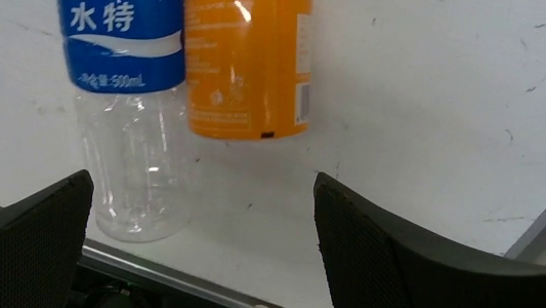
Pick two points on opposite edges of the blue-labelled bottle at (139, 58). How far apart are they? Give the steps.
Physical size ≈ 5.9 cm
Opposite edges: (67, 66), (183, 54)
Size in pixels = √((183 - 67)² + (66 - 54)²) = 117 px
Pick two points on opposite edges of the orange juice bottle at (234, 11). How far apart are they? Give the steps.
Physical size ≈ 5.8 cm
Opposite edges: (185, 11), (310, 11)
Size in pixels = 310 - 185 = 125 px
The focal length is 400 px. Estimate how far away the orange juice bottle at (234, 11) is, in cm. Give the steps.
Distance = focal length × physical size / size in pixels = 400 × 5.8 / 125 = 18.6 cm
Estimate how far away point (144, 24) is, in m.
0.185
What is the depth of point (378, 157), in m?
0.262
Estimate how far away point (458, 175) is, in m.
0.260
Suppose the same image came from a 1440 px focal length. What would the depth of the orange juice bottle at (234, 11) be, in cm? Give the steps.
Distance = focal length × physical size / size in pixels = 1440 × 5.8 / 125 = 66.8 cm
